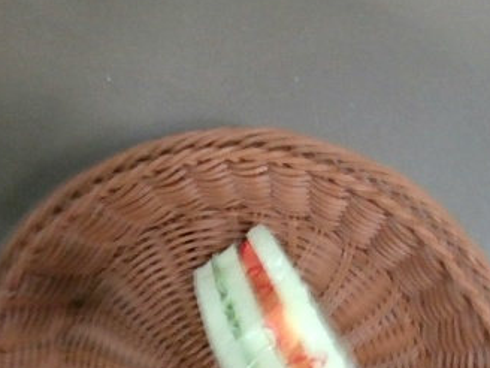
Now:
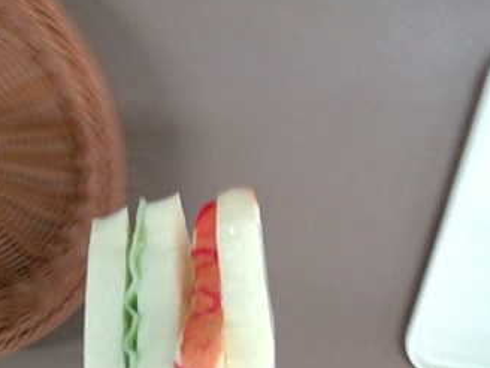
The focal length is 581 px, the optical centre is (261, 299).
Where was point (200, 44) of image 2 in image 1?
out of view
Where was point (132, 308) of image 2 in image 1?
moved
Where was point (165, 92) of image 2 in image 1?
out of view
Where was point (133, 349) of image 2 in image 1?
moved
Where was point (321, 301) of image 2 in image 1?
out of view
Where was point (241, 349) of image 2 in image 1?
moved
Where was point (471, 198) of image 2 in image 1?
out of view
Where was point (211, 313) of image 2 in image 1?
moved
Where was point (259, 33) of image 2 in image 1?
out of view
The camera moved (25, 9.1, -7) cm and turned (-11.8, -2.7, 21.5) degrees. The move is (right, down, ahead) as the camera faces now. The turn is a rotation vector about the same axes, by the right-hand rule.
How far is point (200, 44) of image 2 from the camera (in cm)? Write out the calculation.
Same point in image 1: out of view, so can't triangulate
Depth by eye ≈ 39.6 cm
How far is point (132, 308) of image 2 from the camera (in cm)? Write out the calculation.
Same point in image 1: it moved, so can't triangulate
Depth by eye ≈ 13.5 cm
